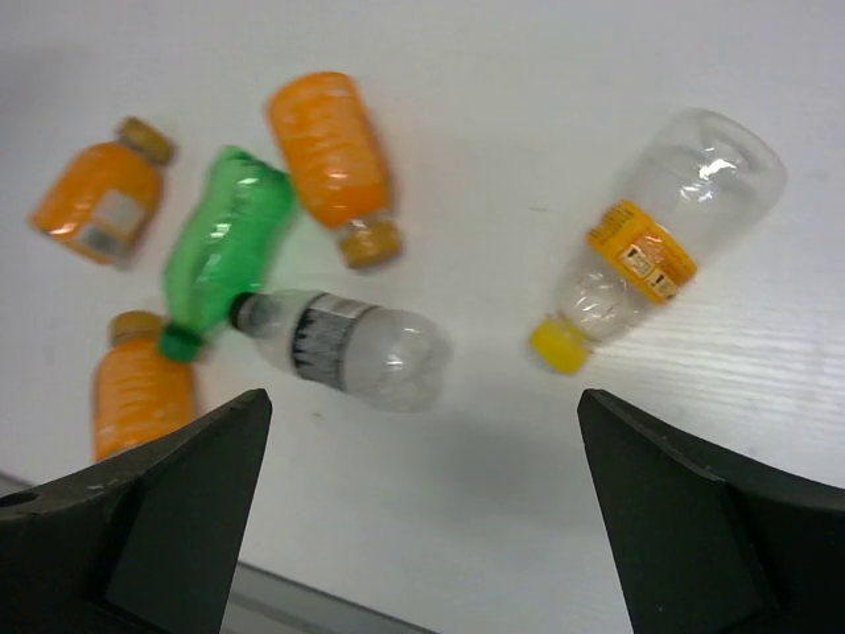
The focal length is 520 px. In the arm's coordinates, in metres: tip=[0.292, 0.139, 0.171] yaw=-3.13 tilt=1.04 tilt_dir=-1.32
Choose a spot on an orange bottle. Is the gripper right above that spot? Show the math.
Orange bottle: pixel (324, 132)
Spot straight below the gripper: (539, 400)
Error right in the image ≈ -0.112 m
Error up in the image ≈ 0.165 m
Image right, in the arm's axes = (cos(yaw), sin(yaw)) = (cos(-3.13), sin(-3.13)) = (-1.000, -0.012)
Image up, in the arm's axes = (-sin(yaw), cos(yaw)) = (0.012, -1.000)
Move = error right × image right + error up × image up = -0.112 × (-1.000, -0.012) + 0.165 × (0.012, -1.000) = (0.114, -0.164) m
New position = tip + move = (0.292, 0.139) + (0.114, -0.164) = (0.406, -0.025) m
Distance to move = √(0.114² + (-0.164)²) = 0.200 m
Lined up (within 0.02 m)? 0.200 ≥ 0.02, so no
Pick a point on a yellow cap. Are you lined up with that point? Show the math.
Yellow cap: pixel (561, 346)
Spot straight below the gripper: (539, 400)
Error right in the image ≈ 0.017 m
Error up in the image ≈ 0.031 m
Image right, in the arm's axes = (cos(yaw), sin(yaw)) = (cos(-3.13), sin(-3.13)) = (-1.000, -0.012)
Image up, in the arm's axes = (-sin(yaw), cos(yaw)) = (0.012, -1.000)
Move = error right × image right + error up × image up = 0.017 × (-1.000, -0.012) + 0.031 × (0.012, -1.000) = (-0.017, -0.031) m
New position = tip + move = (0.292, 0.139) + (-0.017, -0.031) = (0.275, 0.108) m
Distance to move = √((-0.017)² + (-0.031)²) = 0.035 m
Lined up (within 0.02 m)? 0.035 ≥ 0.02, so no
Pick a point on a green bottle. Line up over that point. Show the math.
Green bottle: pixel (225, 250)
Spot straight below the gripper: (539, 400)
Error right in the image ≈ -0.208 m
Error up in the image ≈ 0.108 m
Image right, in the arm's axes = (cos(yaw), sin(yaw)) = (cos(-3.13), sin(-3.13)) = (-1.000, -0.012)
Image up, in the arm's axes = (-sin(yaw), cos(yaw)) = (0.012, -1.000)
Move = error right × image right + error up × image up = -0.208 × (-1.000, -0.012) + 0.108 × (0.012, -1.000) = (0.209, -0.106) m
New position = tip + move = (0.292, 0.139) + (0.209, -0.106) = (0.501, 0.033) m
Distance to move = √(0.209² + (-0.106)²) = 0.234 m
Lined up to begin with (within 0.02 m)? 0.234 ≥ 0.02, so no
